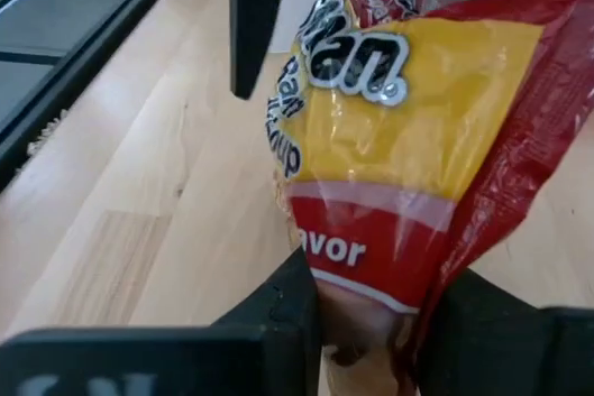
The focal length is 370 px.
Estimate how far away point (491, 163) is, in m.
0.064
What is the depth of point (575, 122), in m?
0.063
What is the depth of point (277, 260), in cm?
16.2
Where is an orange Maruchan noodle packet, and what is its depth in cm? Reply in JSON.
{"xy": [431, 104], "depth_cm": 6.5}
